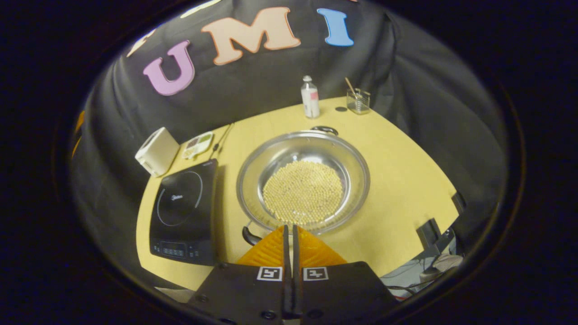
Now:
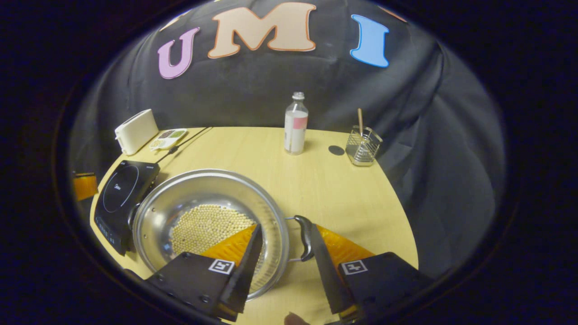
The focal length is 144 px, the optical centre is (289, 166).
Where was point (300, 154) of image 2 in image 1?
[319, 117]
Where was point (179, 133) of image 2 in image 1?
[207, 136]
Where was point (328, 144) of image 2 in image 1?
[333, 107]
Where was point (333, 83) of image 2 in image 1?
[320, 65]
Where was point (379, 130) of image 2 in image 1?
[364, 88]
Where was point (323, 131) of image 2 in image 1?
[325, 100]
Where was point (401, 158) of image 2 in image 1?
[388, 105]
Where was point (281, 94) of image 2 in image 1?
[286, 82]
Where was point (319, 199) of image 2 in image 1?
[351, 139]
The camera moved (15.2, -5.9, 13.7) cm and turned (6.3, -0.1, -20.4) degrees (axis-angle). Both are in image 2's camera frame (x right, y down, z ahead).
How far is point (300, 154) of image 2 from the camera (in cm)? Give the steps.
Same point in image 1: (319, 117)
Lens distortion: too large to triangulate
Estimated depth ~ 43.3 cm
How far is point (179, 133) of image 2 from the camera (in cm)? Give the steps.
Same point in image 1: (207, 136)
Lens distortion: too large to triangulate
Estimated depth ~ 47.6 cm
